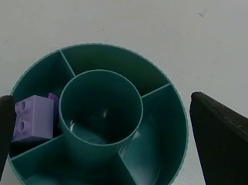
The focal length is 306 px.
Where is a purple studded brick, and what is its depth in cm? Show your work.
Location: (34, 120)
Edge pixels: (32, 143), (33, 95)
Apparent span = sqrt((33 - 32)^2 + (143 - 95)^2) = 48 px
Real span ≈ 3.6 cm
Depth = focal length * real span / apparent span = 306 * 3.6 / 48 = 23.0 cm
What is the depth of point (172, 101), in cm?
27.3
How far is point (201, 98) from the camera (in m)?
0.132
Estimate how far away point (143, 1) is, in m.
0.457
